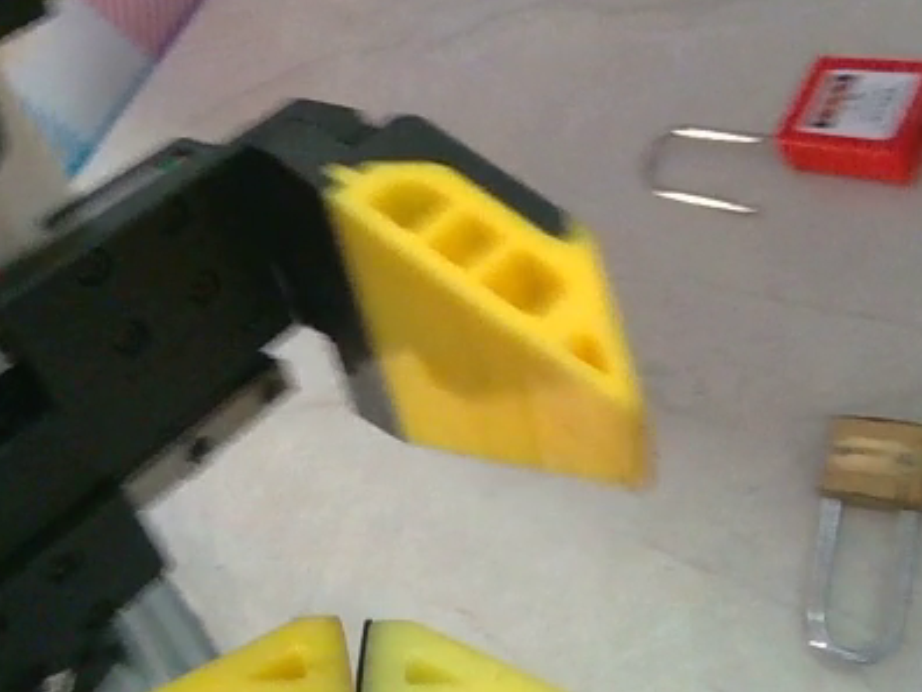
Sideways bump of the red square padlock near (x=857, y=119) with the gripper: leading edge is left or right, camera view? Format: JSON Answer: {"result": "right"}
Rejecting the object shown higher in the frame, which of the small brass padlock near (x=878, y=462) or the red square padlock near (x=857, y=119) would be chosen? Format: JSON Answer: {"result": "the small brass padlock"}
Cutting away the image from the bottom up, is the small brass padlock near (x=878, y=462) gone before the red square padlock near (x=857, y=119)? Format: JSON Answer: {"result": "yes"}
